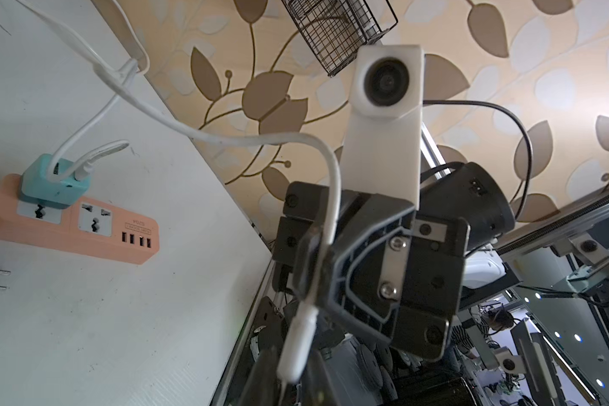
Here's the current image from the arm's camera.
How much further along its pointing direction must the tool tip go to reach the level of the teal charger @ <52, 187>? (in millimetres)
Around 169 millimetres to go.

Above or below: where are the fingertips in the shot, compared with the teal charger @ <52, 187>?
In the shot, the fingertips are below the teal charger @ <52, 187>.

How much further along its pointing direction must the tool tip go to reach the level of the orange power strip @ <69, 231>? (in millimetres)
Around 176 millimetres to go.

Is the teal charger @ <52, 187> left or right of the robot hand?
It's left for the teal charger @ <52, 187>.

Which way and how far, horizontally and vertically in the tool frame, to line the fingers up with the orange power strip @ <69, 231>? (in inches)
The sideways and vertical offset from the gripper's axis to the orange power strip @ <69, 231> is 8.5 inches left and 2.4 inches down.

